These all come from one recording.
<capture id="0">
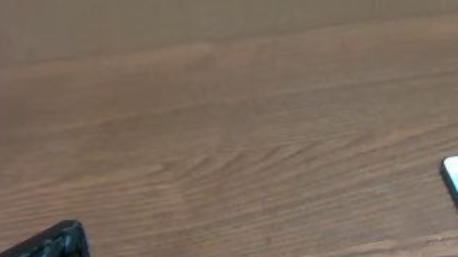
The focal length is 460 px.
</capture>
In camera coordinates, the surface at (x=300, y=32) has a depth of 60.1 centimetres.
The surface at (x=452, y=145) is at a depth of 36.2 centimetres.
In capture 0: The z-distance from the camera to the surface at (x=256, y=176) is 38.0 centimetres.
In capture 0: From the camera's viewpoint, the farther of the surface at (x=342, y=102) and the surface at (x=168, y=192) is the surface at (x=342, y=102).
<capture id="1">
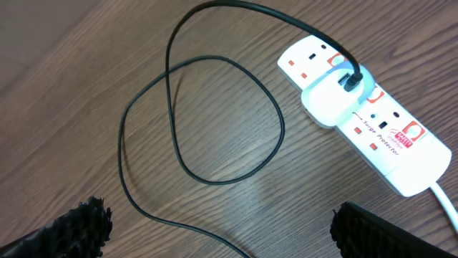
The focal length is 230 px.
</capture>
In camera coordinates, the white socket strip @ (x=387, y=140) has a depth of 24.1 centimetres.
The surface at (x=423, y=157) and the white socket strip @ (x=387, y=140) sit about 3.6 centimetres from each other.
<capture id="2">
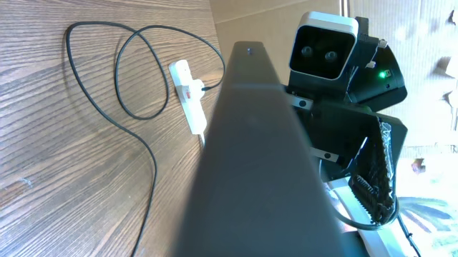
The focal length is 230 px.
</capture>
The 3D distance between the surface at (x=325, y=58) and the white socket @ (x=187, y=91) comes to 46.2 centimetres.
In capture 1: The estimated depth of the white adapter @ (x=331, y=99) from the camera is 23.1 centimetres.
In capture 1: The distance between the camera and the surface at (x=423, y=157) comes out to 23.0 centimetres.
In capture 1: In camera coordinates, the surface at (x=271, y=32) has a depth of 32.1 centimetres.
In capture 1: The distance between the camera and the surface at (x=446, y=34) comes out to 26.1 centimetres.
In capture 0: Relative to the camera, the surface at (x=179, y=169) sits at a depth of 40.6 centimetres.
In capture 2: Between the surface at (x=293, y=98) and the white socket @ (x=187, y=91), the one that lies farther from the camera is the white socket @ (x=187, y=91).
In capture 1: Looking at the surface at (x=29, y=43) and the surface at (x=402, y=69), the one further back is the surface at (x=29, y=43).
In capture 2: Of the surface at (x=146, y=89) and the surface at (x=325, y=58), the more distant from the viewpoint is the surface at (x=146, y=89).
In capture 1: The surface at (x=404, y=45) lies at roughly 27.1 centimetres from the camera.
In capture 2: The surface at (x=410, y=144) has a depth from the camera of 81.7 centimetres.
